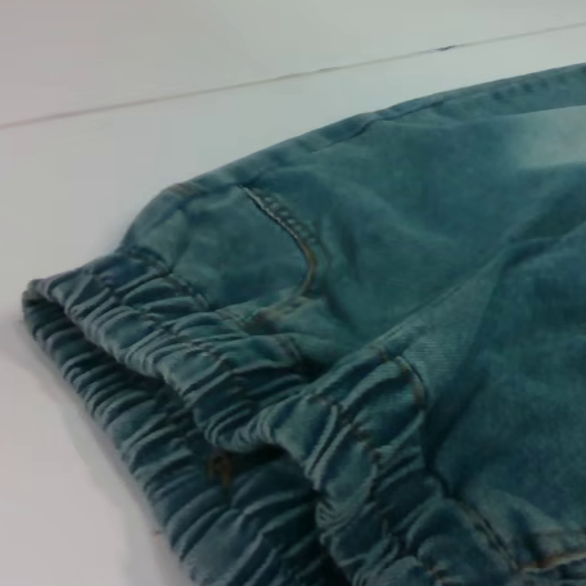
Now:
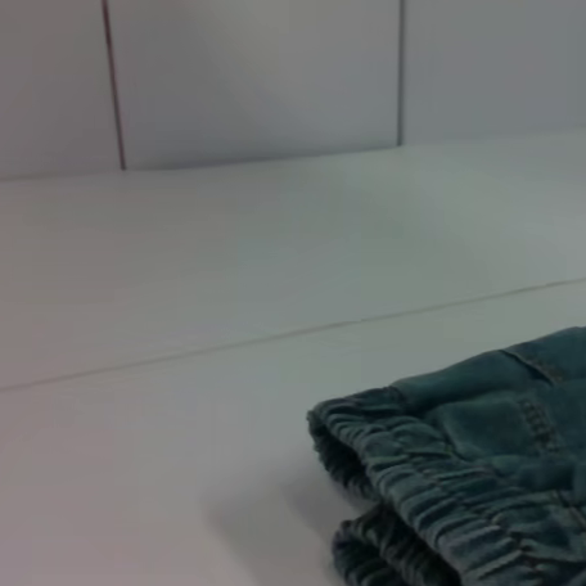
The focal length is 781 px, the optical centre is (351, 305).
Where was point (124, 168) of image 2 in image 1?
out of view
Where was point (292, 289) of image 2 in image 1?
[3, 65]
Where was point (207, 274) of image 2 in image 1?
out of view
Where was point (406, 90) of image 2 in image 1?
out of view
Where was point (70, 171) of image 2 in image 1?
out of view
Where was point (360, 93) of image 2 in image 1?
out of view
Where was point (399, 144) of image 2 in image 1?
out of view
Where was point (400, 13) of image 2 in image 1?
out of view
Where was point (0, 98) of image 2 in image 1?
out of view
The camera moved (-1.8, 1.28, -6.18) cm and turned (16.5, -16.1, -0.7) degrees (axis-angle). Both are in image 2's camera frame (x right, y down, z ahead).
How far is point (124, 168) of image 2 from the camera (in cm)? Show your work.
In image 1: out of view, so can't triangulate
Depth by eye ≈ 98.2 cm
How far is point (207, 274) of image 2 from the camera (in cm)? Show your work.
In image 1: out of view, so can't triangulate
Depth by eye ≈ 60.3 cm
